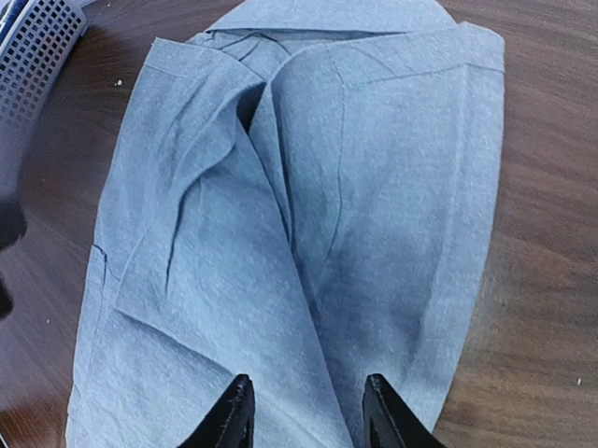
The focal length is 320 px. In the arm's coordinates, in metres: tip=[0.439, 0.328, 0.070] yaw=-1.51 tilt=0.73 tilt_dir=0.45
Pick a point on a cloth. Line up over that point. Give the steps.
Cloth: at (322, 145)
Going straight down, the gripper lands at: (330, 374)
Offset right in the image: about -0.002 m
Offset up in the image: about 0.101 m
Image right, in the arm's axes = (cos(yaw), sin(yaw)) = (cos(-1.51), sin(-1.51)) = (0.061, -0.998)
Image up, in the arm's axes = (-sin(yaw), cos(yaw)) = (0.998, 0.061)
Move = offset right * image right + offset up * image up = -0.002 * (0.061, -0.998) + 0.101 * (0.998, 0.061) = (0.101, 0.008) m
Goal = tip + move = (0.439, 0.328) + (0.101, 0.008) = (0.540, 0.336) m
Distance to move = sqrt(0.101^2 + 0.008^2) = 0.101 m
Lined up before moving (within 0.02 m)? 0.101 >= 0.02, so no
